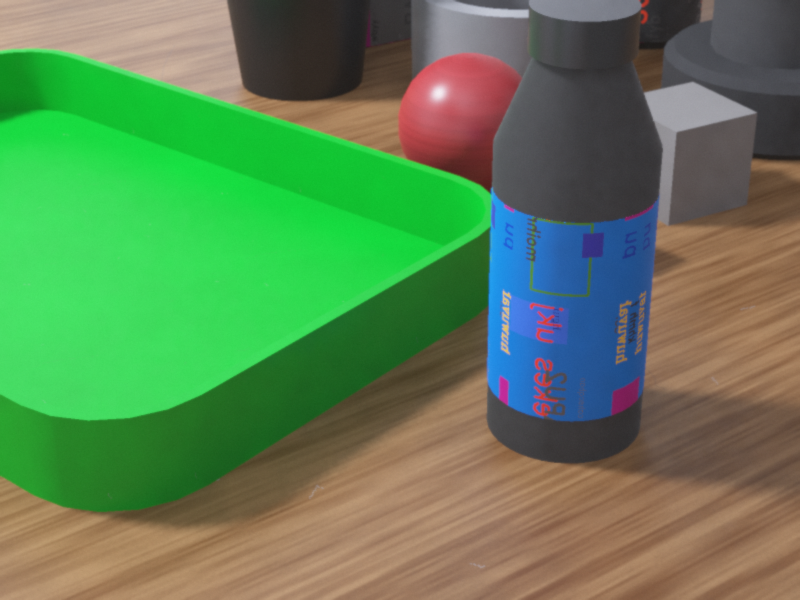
Compare the depth of the ball seen at x=457, y=114 and the bottle seen at x=573, y=238; which is closer to the camera? the bottle
Does the cube seen at x=701, y=151 sit beyond the 45 inches mark from the camera? Answer yes or no. no
Can you tell how far pixel x=107, y=264 is from the camera? 21.8 inches
Which is nearer in depth, pixel x=450, y=251 or pixel x=216, y=183? pixel x=450, y=251
How far is it from the ball seen at x=457, y=114 over to the bottle seen at x=573, y=238? 7.0 inches
Which one is deeper in the image, pixel x=255, y=100 or pixel x=558, y=38? pixel x=255, y=100
does pixel x=212, y=409 sit closer to the lens than pixel x=223, y=203 does
Answer yes or no. yes
Quick check: how far is pixel x=212, y=409 from the cube seen at x=701, y=151? 9.6 inches
